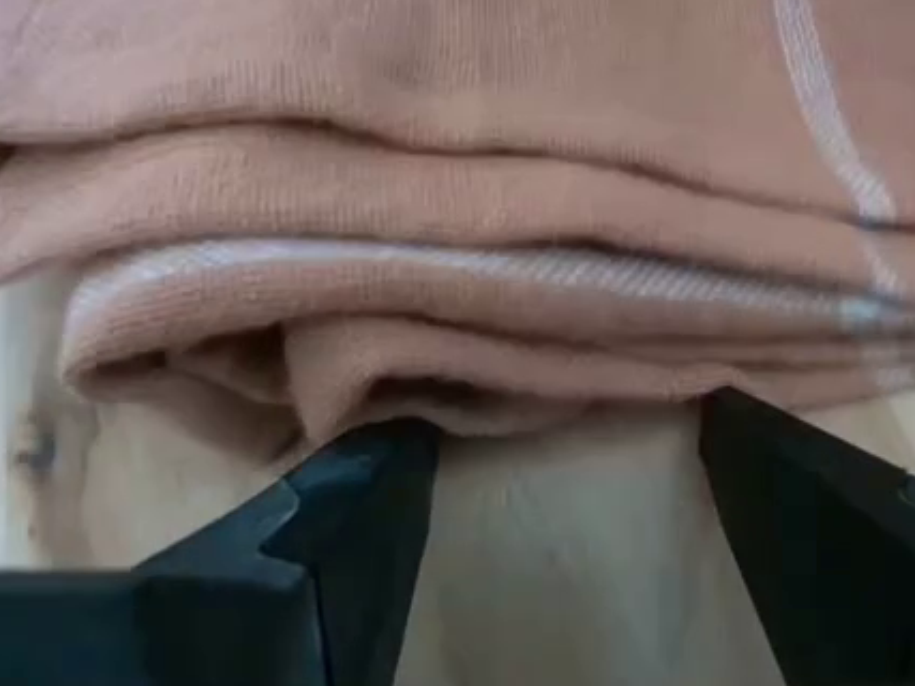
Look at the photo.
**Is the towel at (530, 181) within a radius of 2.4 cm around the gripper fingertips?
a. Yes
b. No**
b.

